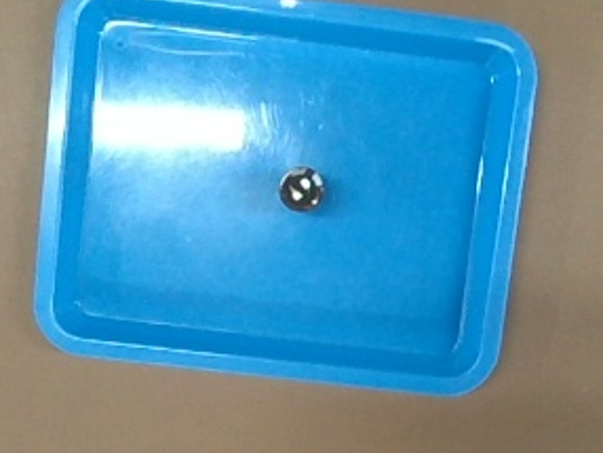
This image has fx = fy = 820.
Q1. What is the distance between the camera and pixel (x=549, y=306)?
A. 628cm
B. 288cm
C. 132cm
D. 61cm
A1. D

Q2. Is the gap between the camera and the blue tray @ (x=281, y=279) smaller than 25cm?
A. Yes
B. No
A2. B

Q3. How far is pixel (x=536, y=329) from where the picture was taken?
A. 16cm
B. 117cm
C. 32cm
D. 61cm
A3. D

